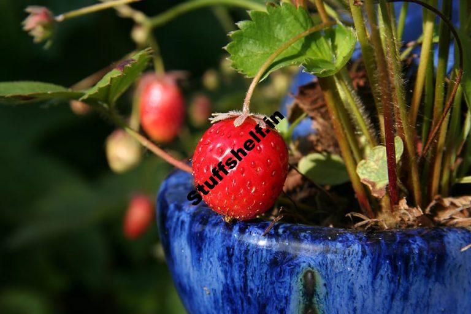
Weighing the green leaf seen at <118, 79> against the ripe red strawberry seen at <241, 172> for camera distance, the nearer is the ripe red strawberry.
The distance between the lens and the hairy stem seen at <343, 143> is 32.2 cm.
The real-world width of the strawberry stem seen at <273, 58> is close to 0.2 cm.
